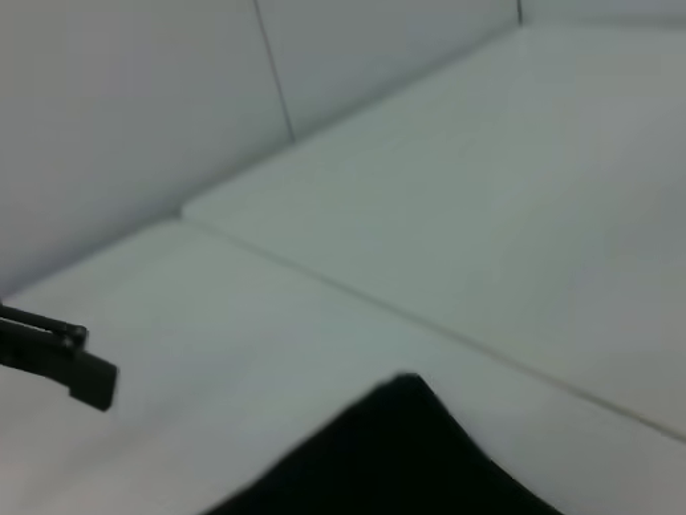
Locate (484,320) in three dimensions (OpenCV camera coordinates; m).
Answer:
(0.097, 0.043, 0.553)

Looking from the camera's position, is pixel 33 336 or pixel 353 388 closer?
pixel 33 336

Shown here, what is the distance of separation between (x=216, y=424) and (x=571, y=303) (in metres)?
0.25

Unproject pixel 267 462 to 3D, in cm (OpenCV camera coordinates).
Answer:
(-4.5, 12.2, 48.1)

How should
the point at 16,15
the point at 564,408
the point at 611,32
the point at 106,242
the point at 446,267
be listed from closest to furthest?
the point at 564,408 < the point at 446,267 < the point at 16,15 < the point at 106,242 < the point at 611,32

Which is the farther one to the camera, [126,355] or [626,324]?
[126,355]

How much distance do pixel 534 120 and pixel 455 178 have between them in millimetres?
133

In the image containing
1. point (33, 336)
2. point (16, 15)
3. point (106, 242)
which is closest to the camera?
point (33, 336)

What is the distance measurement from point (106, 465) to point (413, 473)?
20.1 cm

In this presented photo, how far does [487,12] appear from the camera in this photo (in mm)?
1086

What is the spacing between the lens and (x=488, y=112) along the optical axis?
883mm

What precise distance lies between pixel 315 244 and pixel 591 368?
0.967 ft

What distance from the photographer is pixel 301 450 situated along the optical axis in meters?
0.48

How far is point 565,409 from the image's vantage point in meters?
0.46

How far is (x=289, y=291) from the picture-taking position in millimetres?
651

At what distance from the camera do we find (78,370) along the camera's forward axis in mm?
408

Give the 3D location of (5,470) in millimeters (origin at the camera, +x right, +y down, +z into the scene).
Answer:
(-225, 142, 540)

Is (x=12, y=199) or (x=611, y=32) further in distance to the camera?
(x=611, y=32)

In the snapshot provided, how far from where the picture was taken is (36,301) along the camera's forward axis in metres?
0.75

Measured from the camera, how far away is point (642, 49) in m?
0.93

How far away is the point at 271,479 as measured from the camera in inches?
18.42

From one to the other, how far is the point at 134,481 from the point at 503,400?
0.23 meters

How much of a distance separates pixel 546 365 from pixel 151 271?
396 millimetres
